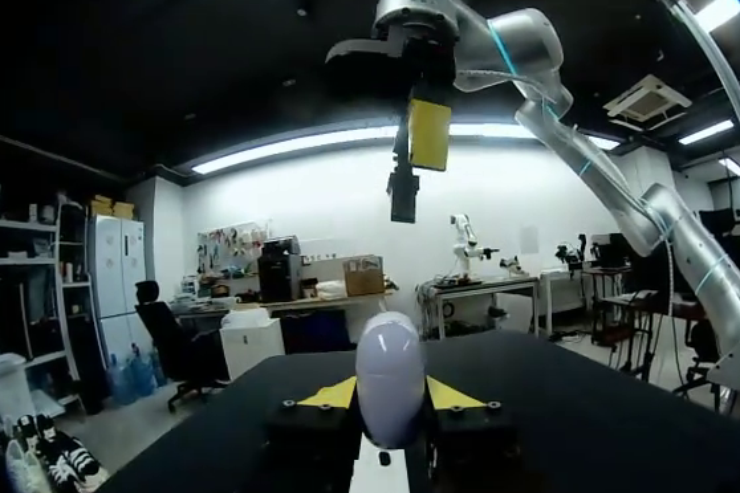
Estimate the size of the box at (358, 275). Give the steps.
Actual size ≈ 33.2 cm
Endpoints: (345, 277), (382, 273)
Size in pixels = √((382 − 345)² + (277 − 273)²) = 37 px
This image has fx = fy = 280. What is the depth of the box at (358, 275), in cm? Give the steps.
Distance = focal length × actual size ÷ size in pixels = 280 × 33.2 ÷ 37 = 251.2 cm
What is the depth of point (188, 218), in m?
3.102
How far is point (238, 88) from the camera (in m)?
2.285
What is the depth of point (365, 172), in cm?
312.1
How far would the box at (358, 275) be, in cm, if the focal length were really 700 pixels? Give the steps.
Distance = focal length × actual size ÷ size in pixels = 700 × 33.2 ÷ 37 = 628.1 cm
